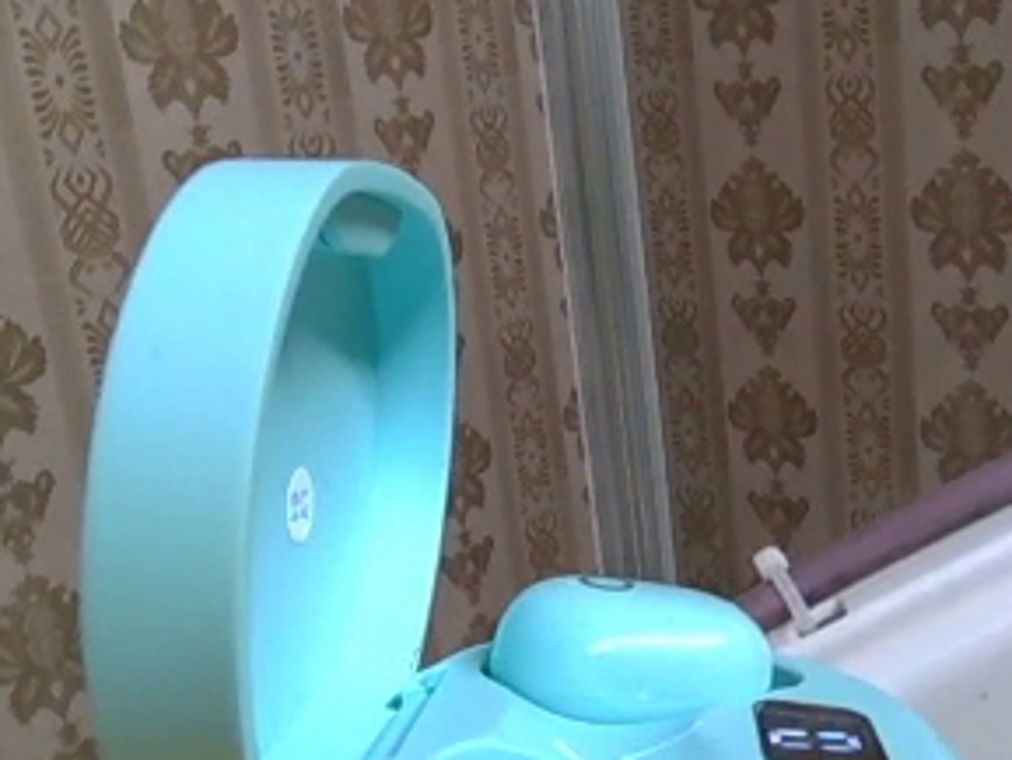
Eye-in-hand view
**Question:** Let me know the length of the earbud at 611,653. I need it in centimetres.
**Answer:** 2 cm.

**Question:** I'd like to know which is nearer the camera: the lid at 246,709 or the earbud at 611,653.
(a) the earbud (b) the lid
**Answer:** b

